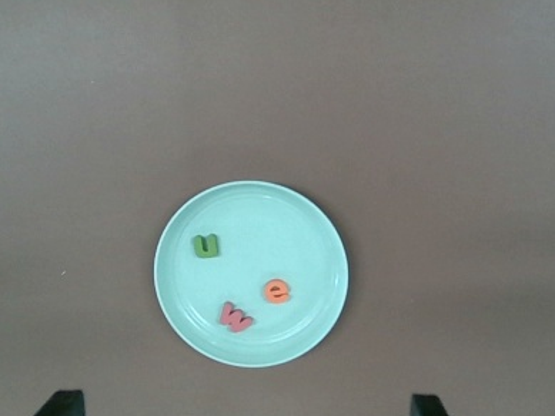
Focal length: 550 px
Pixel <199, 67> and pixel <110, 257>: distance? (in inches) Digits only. 8.8
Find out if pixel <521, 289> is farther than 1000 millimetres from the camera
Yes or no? no
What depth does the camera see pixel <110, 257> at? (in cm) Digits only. 59.8
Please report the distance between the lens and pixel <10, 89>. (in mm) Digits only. 571
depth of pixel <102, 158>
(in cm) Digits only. 57.8
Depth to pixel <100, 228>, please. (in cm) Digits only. 59.3
